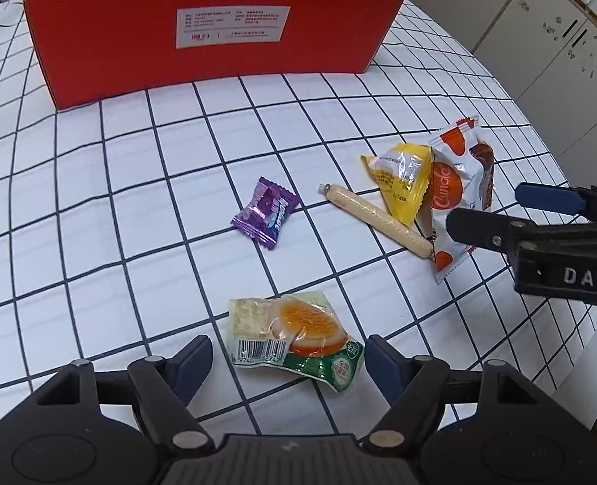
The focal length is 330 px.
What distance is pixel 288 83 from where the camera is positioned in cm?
25.7

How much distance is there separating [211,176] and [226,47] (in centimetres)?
10.4

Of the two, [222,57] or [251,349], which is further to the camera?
[222,57]

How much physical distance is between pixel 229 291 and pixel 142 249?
5.5 centimetres

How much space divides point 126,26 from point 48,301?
0.175m

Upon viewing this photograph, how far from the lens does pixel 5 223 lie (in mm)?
152

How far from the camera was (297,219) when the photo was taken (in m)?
0.204

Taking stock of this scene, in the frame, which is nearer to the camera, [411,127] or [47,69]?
[47,69]

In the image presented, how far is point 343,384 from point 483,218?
0.341 feet

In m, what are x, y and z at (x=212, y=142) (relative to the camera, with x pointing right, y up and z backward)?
(-0.057, 0.067, -0.213)

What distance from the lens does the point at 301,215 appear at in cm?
20.6

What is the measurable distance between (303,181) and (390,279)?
0.084m

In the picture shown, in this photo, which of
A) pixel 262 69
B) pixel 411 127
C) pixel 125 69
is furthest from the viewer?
pixel 411 127

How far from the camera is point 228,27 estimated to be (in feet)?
0.643

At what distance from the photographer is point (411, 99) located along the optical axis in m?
0.295

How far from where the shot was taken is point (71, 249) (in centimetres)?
16.0

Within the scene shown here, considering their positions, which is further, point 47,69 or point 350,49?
point 350,49

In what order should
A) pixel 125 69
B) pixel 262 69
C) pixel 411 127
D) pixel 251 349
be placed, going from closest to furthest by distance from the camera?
pixel 251 349 → pixel 125 69 → pixel 262 69 → pixel 411 127

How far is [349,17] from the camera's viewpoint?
0.217 meters

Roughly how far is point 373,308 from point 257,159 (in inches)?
4.72

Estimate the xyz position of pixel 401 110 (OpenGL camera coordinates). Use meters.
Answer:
(0.094, 0.122, -0.281)

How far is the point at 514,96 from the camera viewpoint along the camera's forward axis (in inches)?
58.80

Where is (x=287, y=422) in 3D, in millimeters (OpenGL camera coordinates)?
(-5, -91, -153)
